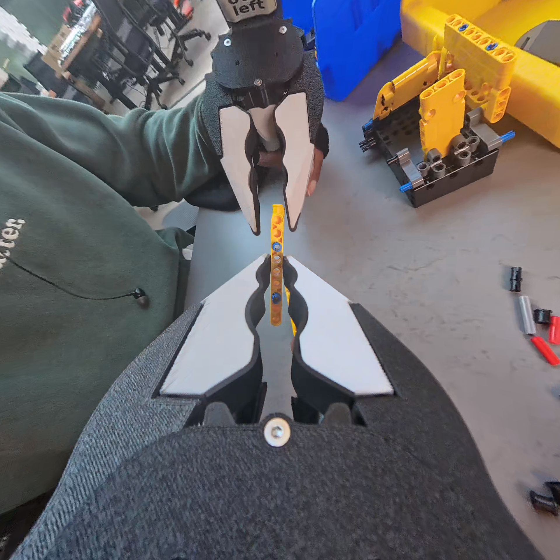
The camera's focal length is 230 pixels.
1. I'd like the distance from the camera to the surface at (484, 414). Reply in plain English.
Close to 0.142 m.
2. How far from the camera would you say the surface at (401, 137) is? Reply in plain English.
That's 0.209 m.
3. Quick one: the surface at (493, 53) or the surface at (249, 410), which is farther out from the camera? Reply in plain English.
The surface at (249, 410).
